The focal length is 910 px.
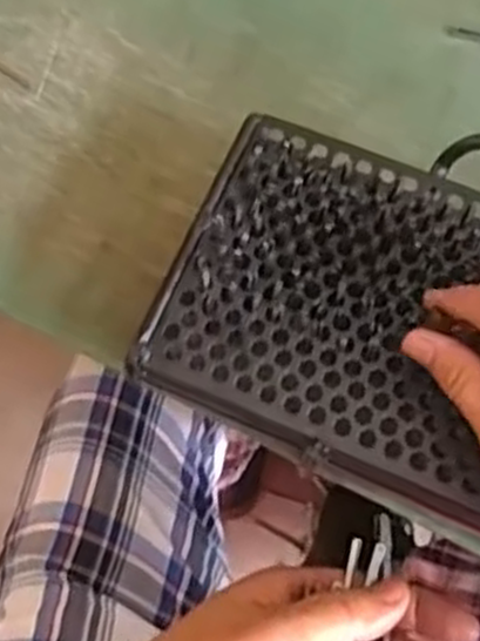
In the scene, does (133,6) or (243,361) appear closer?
(243,361)

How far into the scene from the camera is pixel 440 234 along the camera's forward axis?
1.397ft

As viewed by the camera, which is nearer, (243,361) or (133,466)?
(243,361)

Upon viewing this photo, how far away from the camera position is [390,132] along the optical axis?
52.7 centimetres

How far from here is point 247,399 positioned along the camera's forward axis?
16.24 inches

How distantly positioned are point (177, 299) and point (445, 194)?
13.8 centimetres

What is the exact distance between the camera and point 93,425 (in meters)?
0.560

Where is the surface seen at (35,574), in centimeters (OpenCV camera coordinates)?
(-11.6, 14.2, 52.4)

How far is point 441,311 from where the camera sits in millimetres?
374

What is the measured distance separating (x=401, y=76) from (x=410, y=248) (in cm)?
16.3

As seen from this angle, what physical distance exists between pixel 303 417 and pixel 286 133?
5.60 inches

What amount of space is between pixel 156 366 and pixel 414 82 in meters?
0.248

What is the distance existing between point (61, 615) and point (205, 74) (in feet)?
1.051

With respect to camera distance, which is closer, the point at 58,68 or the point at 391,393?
the point at 391,393

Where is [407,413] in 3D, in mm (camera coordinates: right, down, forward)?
(73, 40, 406)

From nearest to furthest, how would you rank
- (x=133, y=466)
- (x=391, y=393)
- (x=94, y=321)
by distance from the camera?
(x=391, y=393) < (x=94, y=321) < (x=133, y=466)

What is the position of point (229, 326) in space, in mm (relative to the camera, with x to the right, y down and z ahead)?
(-5, 3, 419)

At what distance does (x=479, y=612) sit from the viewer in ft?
2.355

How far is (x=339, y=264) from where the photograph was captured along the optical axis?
0.423 m

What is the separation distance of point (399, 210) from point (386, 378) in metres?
0.081

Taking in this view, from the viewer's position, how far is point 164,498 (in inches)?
21.66

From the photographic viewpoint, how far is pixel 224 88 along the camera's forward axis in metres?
0.536

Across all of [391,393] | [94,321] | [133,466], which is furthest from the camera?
[133,466]
